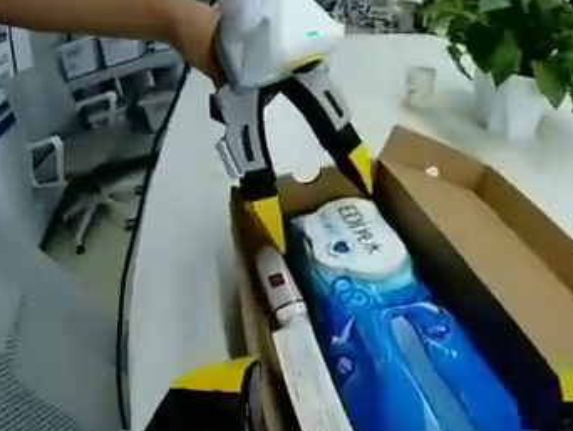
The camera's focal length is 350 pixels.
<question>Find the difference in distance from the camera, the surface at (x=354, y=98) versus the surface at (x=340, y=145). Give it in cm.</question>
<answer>47.2</answer>
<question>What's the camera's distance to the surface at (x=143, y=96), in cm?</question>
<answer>235.1</answer>
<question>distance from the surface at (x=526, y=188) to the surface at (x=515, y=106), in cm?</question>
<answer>19.5</answer>
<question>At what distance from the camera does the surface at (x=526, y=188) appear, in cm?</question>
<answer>41.8</answer>
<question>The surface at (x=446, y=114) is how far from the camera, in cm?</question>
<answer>64.9</answer>
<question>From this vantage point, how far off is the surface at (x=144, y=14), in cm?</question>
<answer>24.1</answer>
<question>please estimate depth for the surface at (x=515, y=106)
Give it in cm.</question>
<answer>51.1</answer>
